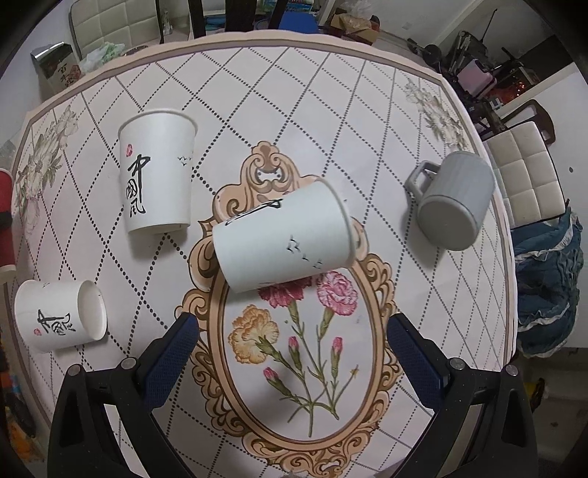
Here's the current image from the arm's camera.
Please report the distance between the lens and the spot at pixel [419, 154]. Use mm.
253

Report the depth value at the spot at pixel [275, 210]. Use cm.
14.3

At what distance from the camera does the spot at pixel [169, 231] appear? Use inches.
6.8

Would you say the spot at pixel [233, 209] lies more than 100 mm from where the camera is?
Yep

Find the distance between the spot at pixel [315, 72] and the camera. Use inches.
9.2

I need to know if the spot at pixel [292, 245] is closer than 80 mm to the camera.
Nope

